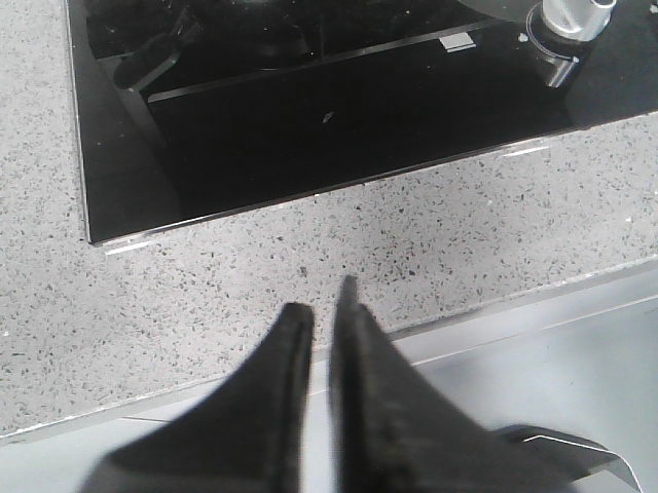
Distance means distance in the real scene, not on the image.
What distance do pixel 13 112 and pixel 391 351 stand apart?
0.316m

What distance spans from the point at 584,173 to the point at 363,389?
263mm

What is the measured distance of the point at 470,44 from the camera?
1.077 ft

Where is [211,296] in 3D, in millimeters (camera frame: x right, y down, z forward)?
(-63, 39, 268)

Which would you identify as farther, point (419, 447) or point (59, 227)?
point (59, 227)

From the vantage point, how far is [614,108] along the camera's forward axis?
30.7 cm

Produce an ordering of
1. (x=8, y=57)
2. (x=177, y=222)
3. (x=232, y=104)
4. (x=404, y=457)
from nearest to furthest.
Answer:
(x=404, y=457) < (x=177, y=222) < (x=232, y=104) < (x=8, y=57)

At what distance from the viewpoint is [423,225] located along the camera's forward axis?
0.283 meters

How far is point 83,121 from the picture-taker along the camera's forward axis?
0.308 metres

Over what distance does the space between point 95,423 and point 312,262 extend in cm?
13.3

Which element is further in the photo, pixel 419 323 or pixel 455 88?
pixel 455 88

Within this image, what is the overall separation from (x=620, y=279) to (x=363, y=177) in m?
0.150

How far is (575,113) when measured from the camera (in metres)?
0.306

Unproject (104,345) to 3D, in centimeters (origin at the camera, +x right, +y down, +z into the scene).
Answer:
(-11.5, 6.2, 25.8)

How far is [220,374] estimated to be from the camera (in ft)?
0.827

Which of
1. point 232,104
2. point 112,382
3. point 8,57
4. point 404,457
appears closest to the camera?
point 404,457

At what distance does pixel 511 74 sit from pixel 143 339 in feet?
0.872

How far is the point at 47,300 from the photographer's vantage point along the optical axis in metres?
0.268

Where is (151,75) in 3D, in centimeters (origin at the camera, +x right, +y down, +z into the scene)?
(-11.3, -9.4, 32.1)

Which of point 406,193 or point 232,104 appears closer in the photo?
point 406,193

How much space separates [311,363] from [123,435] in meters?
0.187

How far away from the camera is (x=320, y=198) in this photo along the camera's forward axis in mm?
289

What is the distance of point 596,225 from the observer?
28.1 cm
